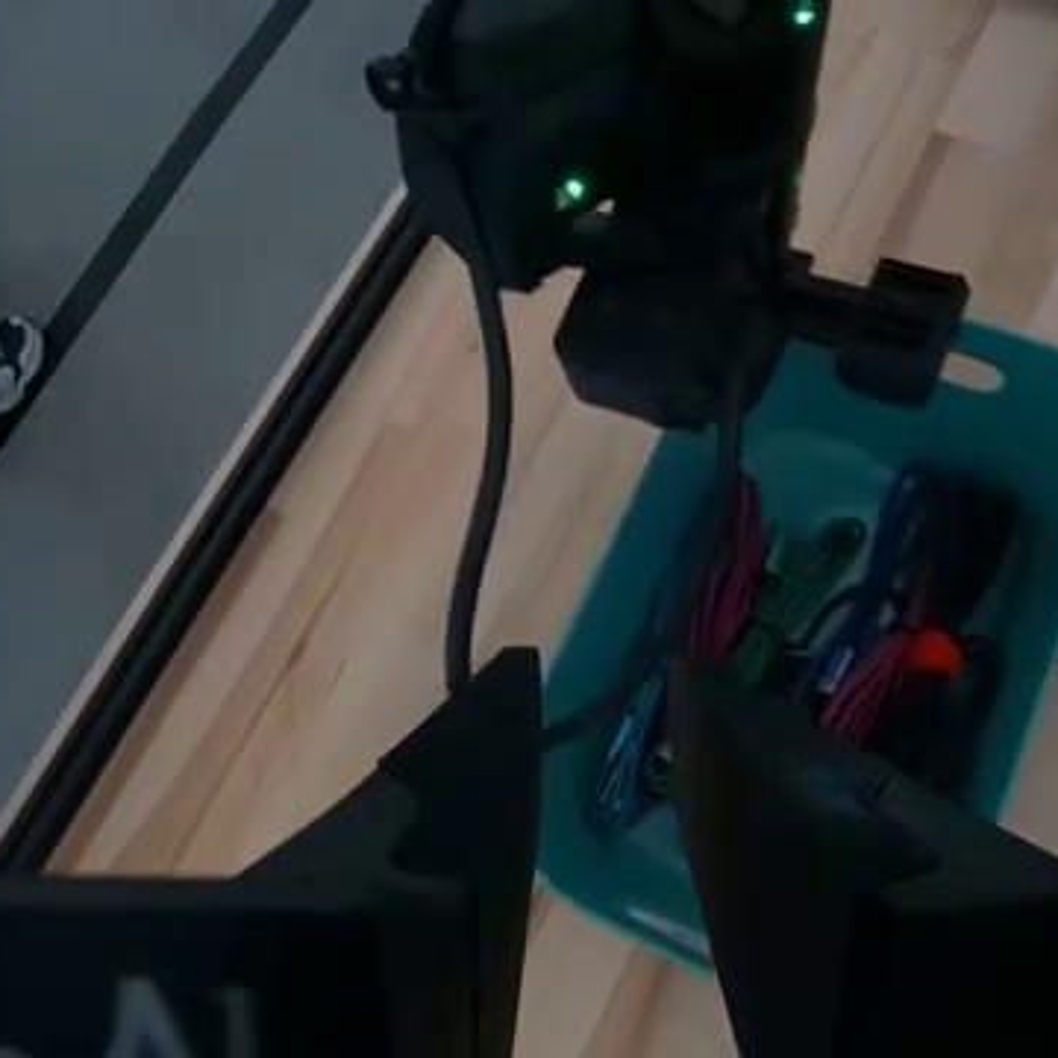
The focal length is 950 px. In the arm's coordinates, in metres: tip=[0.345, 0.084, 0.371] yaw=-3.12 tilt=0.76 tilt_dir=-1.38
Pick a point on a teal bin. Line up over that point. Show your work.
Teal bin: pixel (1044, 430)
Going straight down, the gripper lands at: (683, 878)
Error right in the image ≈ 0.165 m
Error up in the image ≈ 0.172 m
Image right, in the arm's axes = (cos(yaw), sin(yaw)) = (cos(-3.12), sin(-3.12)) = (-1.000, -0.022)
Image up, in the arm's axes = (-sin(yaw), cos(yaw)) = (0.022, -1.000)
Move = error right × image right + error up × image up = 0.165 × (-1.000, -0.022) + 0.172 × (0.022, -1.000) = (-0.161, -0.176) m
Target = tip + move = (0.345, 0.084) + (-0.161, -0.176) = (0.184, -0.092) m
Distance to move = √((-0.161)² + (-0.176)²) = 0.239 m
Lined up already (within 0.02 m)? 0.239 ≥ 0.02, so no
